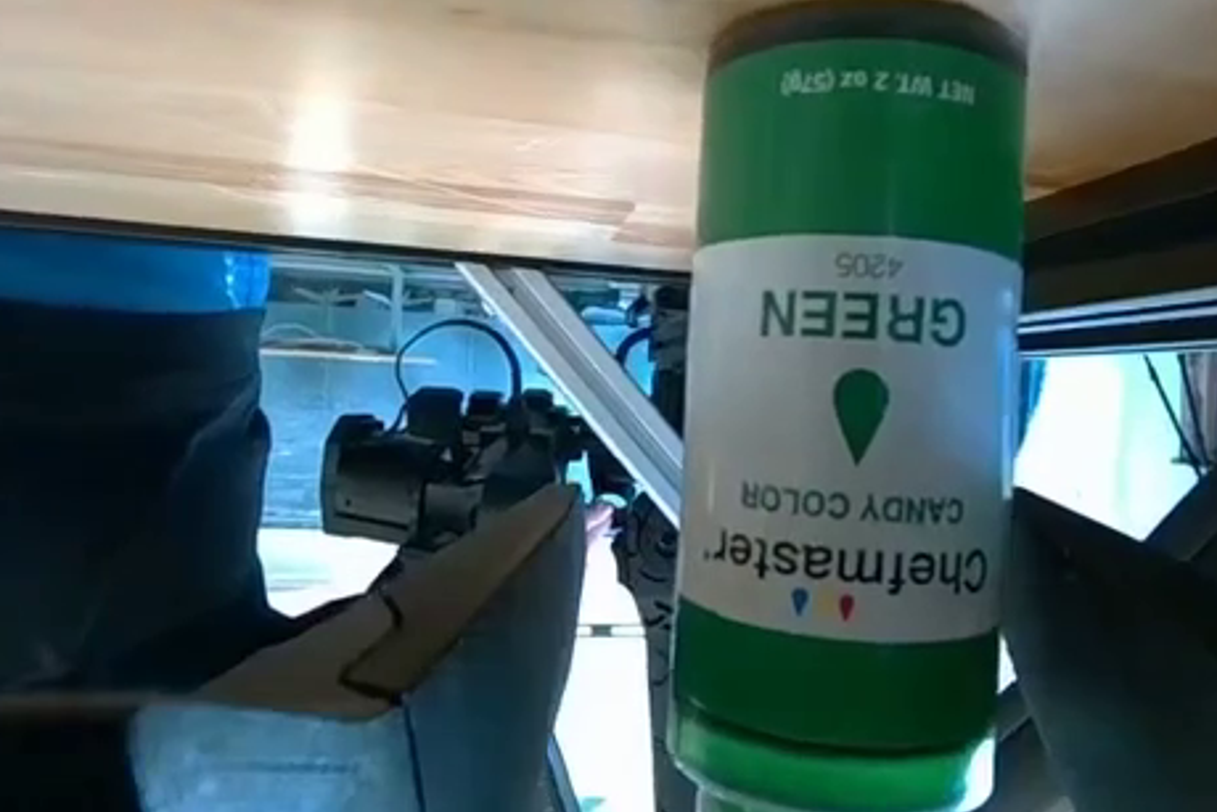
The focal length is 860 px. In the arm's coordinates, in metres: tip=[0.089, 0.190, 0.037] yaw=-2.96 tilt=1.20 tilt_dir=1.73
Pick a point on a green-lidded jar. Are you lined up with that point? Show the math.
Green-lidded jar: at (861, 160)
Going straight down, the gripper lands at: (826, 102)
Error right in the picture ≈ 0.000 m
Error up in the picture ≈ 0.033 m, ignoring height (the point only appears below the landing spot because of the viewpoint)
Picture right, in the arm's axes = (cos(yaw), sin(yaw)) = (cos(-2.96), sin(-2.96)) = (-0.984, -0.181)
Picture up, in the arm's axes = (-sin(yaw), cos(yaw)) = (0.181, -0.984)
Move = error right × picture right + error up × picture up = 0.000 × (-0.984, -0.181) + 0.033 × (0.181, -0.984) = (0.006, -0.032) m
New position = tip + move = (0.089, 0.190) + (0.006, -0.032) = (0.095, 0.158) m
Length of the move = √(0.006² + (-0.032)²) = 0.033 m
Lined up (within 0.02 m)? 0.033 ≥ 0.02, so no
